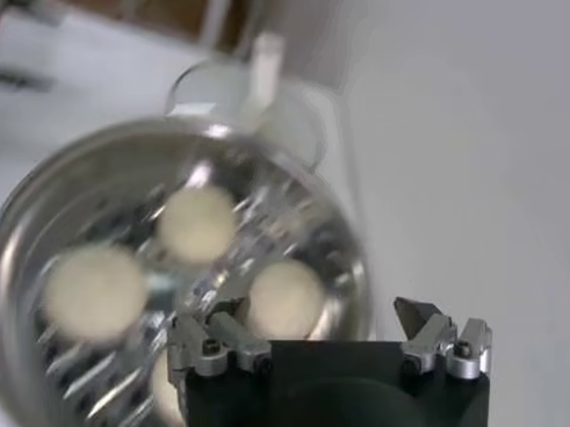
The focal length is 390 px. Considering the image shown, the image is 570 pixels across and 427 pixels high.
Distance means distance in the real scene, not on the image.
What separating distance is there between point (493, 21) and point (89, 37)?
585 mm

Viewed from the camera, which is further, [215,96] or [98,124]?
[215,96]

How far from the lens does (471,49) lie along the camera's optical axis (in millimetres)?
571

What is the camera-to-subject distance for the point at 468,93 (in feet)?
1.838

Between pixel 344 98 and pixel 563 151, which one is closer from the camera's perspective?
pixel 563 151

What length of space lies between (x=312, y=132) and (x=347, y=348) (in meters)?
0.516

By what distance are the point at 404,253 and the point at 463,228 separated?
4.62 inches

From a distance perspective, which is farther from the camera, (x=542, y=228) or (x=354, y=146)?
(x=354, y=146)

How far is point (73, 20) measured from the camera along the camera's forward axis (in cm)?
57.7

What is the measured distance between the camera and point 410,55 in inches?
28.98

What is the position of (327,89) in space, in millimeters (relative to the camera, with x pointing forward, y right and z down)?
(697, 79, -224)

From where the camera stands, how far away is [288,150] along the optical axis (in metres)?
0.606

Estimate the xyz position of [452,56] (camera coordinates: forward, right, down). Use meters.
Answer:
(0.615, 0.274, -0.257)

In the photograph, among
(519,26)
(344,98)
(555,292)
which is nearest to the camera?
(555,292)

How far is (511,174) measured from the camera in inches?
17.96

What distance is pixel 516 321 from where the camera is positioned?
1.349 feet

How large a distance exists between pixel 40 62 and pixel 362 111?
501 mm

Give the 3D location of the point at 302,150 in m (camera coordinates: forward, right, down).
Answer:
(0.621, 0.029, -0.102)

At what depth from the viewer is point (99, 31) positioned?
58.5 cm

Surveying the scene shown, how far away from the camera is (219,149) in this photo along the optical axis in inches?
15.83

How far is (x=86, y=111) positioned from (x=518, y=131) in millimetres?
557

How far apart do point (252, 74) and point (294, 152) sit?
153 mm

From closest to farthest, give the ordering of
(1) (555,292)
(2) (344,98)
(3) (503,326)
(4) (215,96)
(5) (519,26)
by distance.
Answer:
1. (1) (555,292)
2. (3) (503,326)
3. (5) (519,26)
4. (4) (215,96)
5. (2) (344,98)
